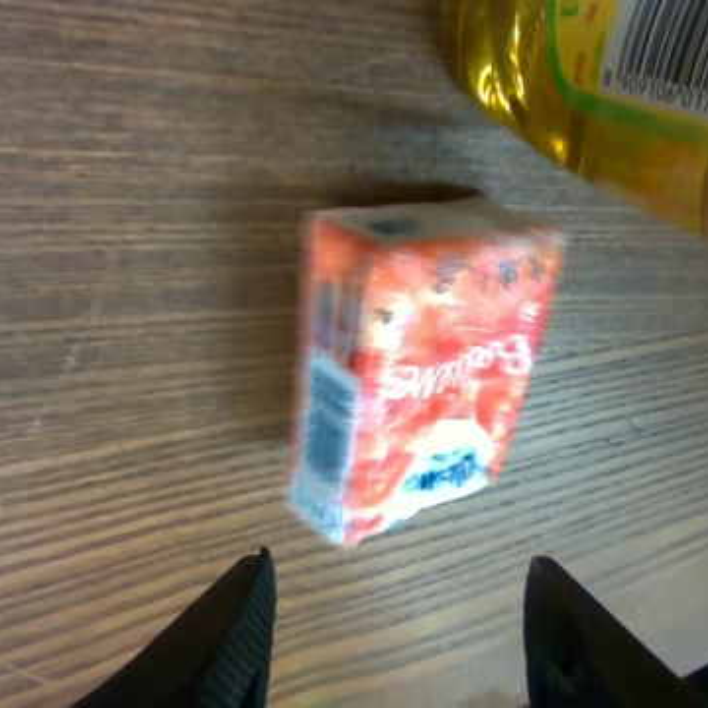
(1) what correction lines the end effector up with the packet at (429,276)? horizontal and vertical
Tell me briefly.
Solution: Roughly 0.5 cm to the right and 3.7 cm up.
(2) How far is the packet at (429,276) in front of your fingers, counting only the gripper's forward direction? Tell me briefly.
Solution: The packet at (429,276): 3.5 cm.
